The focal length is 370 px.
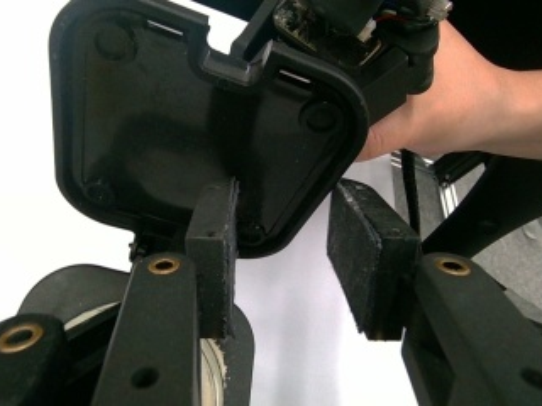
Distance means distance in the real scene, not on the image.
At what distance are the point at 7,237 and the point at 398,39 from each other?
0.674 feet

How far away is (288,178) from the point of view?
0.322ft

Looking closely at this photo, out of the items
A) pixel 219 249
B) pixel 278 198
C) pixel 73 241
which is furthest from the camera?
pixel 73 241

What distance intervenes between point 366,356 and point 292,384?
54 mm

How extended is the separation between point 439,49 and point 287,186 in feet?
0.373

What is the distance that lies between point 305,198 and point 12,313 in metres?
0.161

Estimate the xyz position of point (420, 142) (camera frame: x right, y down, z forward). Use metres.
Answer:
(0.071, -0.028, 0.178)

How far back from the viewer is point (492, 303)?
0.063 metres

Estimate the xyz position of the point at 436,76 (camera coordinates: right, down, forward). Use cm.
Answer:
(7.1, -5.5, 16.3)

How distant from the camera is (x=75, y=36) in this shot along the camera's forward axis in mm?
72

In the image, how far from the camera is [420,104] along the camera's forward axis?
0.163m

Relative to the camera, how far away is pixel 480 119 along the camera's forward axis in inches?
7.29

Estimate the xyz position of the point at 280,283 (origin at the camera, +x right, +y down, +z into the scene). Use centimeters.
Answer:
(0.5, 5.0, 23.0)

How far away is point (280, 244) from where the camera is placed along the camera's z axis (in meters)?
0.119

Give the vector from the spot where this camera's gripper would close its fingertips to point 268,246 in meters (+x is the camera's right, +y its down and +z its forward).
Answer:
(-0.004, 0.012, 0.008)

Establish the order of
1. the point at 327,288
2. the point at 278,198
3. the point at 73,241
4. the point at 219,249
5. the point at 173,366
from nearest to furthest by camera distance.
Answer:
1. the point at 173,366
2. the point at 219,249
3. the point at 278,198
4. the point at 73,241
5. the point at 327,288

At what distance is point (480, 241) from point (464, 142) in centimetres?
24.5

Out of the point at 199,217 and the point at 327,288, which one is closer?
the point at 199,217

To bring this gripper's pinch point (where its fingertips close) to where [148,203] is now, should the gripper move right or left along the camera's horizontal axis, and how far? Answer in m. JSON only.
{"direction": "left", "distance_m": 0.035}

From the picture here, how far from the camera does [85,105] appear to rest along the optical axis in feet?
0.273

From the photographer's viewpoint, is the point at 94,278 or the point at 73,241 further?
the point at 73,241

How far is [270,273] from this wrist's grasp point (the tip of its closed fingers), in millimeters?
126

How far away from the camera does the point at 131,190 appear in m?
0.104

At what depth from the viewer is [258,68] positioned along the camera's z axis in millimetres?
79

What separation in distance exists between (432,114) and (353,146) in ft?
0.357

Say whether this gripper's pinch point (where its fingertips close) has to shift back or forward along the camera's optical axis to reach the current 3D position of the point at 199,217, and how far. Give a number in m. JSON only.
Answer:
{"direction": "back", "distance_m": 0.036}

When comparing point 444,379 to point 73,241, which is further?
point 73,241
